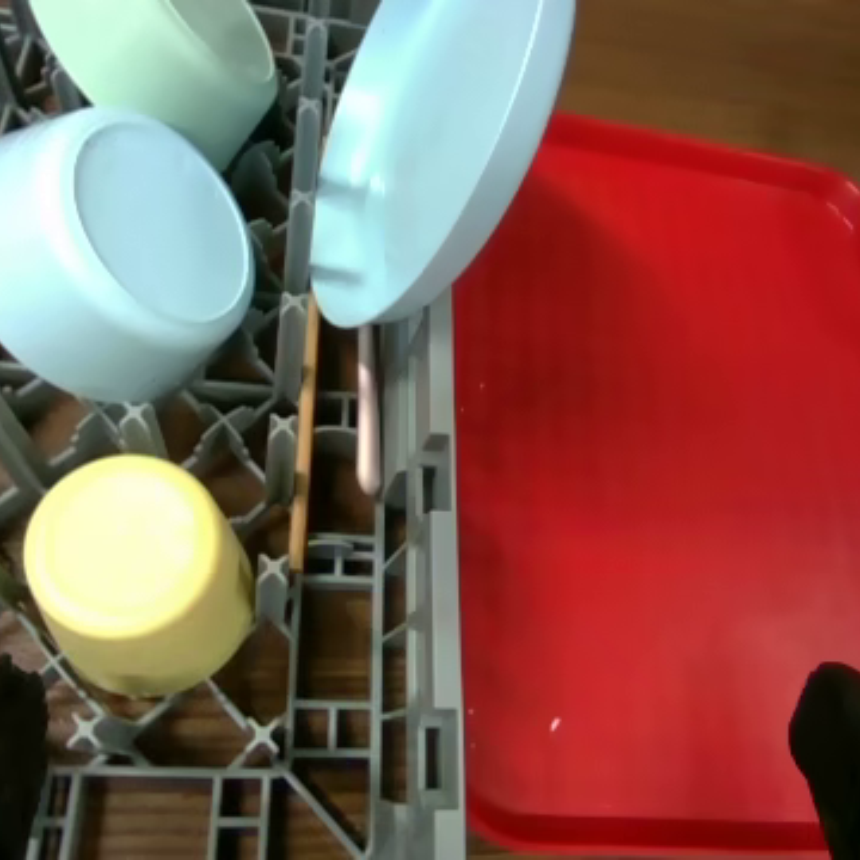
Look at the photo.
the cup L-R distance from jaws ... 8.3 centimeters to the left.
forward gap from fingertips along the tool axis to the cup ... 11.4 centimeters.
